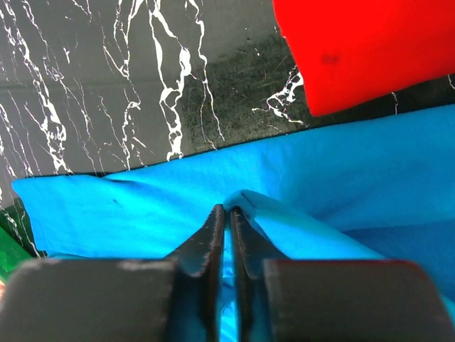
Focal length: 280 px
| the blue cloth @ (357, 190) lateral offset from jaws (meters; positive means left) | -0.08 |
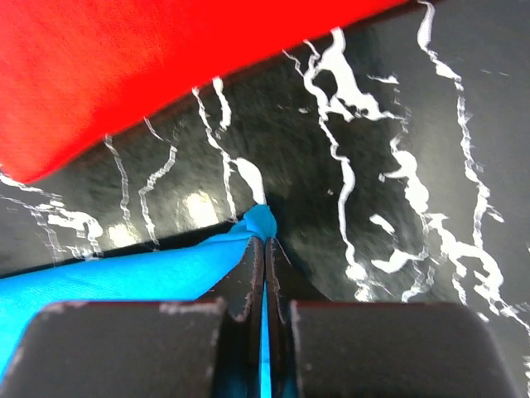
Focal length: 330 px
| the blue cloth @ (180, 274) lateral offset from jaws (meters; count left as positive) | +0.04 |
